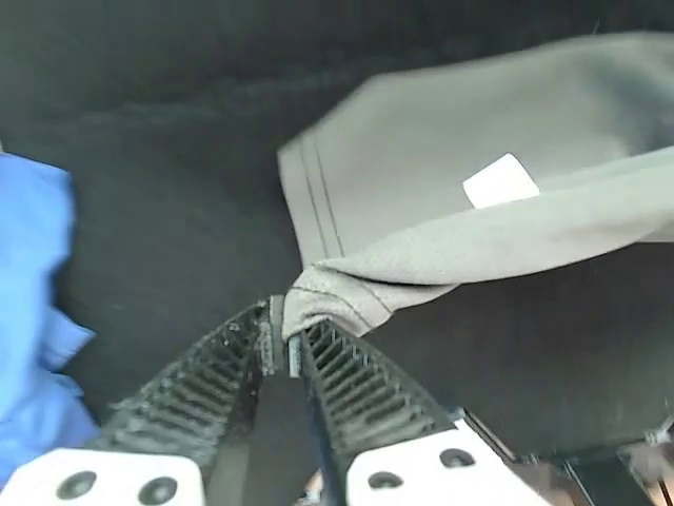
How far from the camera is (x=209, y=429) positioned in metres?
0.086

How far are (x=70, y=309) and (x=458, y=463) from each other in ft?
0.852

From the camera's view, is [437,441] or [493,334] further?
[493,334]

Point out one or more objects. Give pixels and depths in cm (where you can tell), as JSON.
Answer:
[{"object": "blue shirt", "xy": [32, 316], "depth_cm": 26.3}, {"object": "white tag", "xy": [499, 182]}]

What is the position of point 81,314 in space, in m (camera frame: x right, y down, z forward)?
(-0.140, 0.039, 0.277)

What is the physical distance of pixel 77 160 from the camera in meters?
0.257

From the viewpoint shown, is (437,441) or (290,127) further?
(290,127)

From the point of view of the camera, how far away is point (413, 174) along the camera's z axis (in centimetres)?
25.0

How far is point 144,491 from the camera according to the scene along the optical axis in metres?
0.069

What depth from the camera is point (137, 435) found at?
0.083 metres

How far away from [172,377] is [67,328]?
20.3 centimetres

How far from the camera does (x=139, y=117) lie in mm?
252

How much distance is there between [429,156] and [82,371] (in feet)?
0.773

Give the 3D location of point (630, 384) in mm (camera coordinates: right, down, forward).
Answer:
(159, 72, 250)

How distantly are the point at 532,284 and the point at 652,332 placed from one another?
66mm

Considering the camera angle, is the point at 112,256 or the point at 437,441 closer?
the point at 437,441

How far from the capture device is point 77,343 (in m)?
0.270

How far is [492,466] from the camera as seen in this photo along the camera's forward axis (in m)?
0.076
